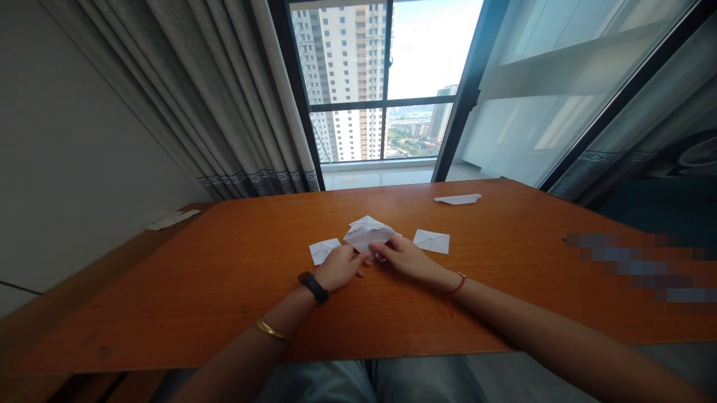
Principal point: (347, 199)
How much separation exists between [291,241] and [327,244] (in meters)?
0.11

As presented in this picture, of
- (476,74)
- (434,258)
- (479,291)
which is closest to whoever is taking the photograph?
(479,291)

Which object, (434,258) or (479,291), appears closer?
(479,291)

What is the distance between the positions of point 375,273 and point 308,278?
0.477 feet

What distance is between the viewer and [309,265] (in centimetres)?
37.9

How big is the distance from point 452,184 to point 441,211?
0.25m

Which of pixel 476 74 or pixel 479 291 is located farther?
pixel 476 74

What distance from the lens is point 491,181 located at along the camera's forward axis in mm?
686

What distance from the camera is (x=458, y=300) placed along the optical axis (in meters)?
0.25

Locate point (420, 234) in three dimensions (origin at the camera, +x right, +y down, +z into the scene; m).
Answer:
(0.179, 0.115, 0.423)

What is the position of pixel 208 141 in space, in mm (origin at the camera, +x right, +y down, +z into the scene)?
(-701, -386, 872)

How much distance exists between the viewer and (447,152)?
3.922 ft

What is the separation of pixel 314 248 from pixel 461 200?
0.49 meters

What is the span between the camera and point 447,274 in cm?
25.9

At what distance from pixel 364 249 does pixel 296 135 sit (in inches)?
31.39

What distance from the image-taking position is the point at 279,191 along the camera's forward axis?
1217 mm

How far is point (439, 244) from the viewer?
1.280 feet

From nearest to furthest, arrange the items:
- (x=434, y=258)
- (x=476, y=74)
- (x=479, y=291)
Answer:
(x=479, y=291), (x=434, y=258), (x=476, y=74)

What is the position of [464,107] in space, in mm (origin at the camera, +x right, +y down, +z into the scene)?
(666, -687, 982)

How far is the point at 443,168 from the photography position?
128.9 centimetres

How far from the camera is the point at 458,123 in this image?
41.34 inches

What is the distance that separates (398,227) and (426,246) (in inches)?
3.73

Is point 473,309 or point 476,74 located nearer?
point 473,309
